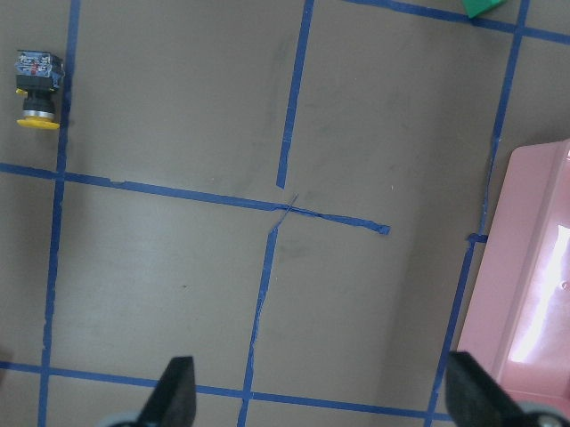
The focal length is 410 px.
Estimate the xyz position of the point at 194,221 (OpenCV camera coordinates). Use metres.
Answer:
(-0.104, 0.007, 0.470)

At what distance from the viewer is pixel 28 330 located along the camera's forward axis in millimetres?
483

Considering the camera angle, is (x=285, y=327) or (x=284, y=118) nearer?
(x=284, y=118)

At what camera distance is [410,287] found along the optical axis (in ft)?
1.625

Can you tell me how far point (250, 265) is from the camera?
48.2cm

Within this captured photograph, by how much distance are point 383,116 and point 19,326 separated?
1.591 feet

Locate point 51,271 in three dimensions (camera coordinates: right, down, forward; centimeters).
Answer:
(-26.9, 6.5, 47.3)

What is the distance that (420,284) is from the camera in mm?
495

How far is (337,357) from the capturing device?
505 mm

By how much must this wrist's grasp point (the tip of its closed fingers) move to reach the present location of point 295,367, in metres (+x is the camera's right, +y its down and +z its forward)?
(-0.001, 0.129, 0.345)

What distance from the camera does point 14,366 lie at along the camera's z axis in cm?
48.9

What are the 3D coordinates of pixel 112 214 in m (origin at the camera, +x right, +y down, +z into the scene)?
(-0.195, 0.000, 0.465)

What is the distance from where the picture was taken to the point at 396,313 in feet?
1.640

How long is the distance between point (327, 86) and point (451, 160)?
0.165 metres

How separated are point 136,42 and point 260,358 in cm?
38.4

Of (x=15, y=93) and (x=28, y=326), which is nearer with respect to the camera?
(x=15, y=93)

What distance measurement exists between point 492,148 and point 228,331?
1.228 ft

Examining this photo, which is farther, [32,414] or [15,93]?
[32,414]

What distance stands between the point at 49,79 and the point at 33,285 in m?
0.231

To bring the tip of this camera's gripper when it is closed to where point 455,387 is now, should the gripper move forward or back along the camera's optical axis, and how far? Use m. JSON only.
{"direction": "back", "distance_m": 0.023}

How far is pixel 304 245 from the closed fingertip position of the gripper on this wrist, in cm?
32.1

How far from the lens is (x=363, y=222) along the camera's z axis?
0.479 m

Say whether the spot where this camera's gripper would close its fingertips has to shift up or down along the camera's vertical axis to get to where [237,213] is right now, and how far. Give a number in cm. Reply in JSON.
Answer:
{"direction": "up", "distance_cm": 5.9}

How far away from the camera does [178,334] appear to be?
492mm

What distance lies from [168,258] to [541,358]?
18.73 inches
